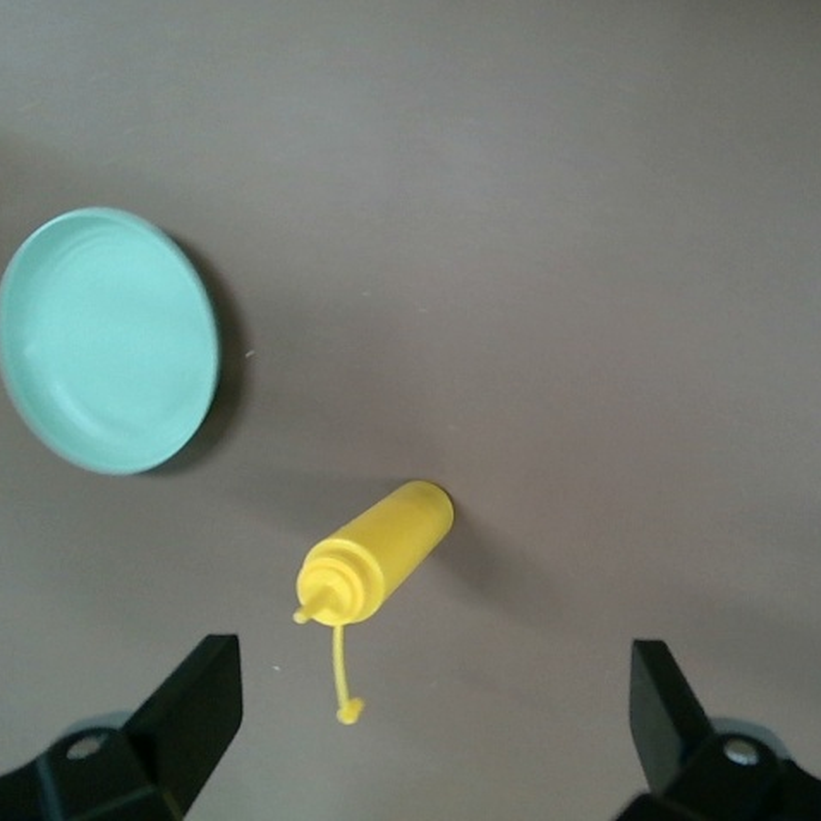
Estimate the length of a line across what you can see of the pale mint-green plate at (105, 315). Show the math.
Physical size ≈ 20.0 cm
Opposite edges: (74, 211), (139, 471)
Size in the image = √((139 - 74)² + (471 - 211)²) = 268 px
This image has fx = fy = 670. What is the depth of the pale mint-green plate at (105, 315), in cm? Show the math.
Depth = focal length × physical size / size in the image = 670 × 20.0 / 268 = 50.0 cm
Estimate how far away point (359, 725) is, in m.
0.529
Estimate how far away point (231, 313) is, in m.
0.498
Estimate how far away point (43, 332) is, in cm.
53.3
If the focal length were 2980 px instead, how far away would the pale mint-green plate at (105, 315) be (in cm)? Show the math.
Depth = focal length × physical size / size in the image = 2980 × 20.0 / 268 = 222.4 cm
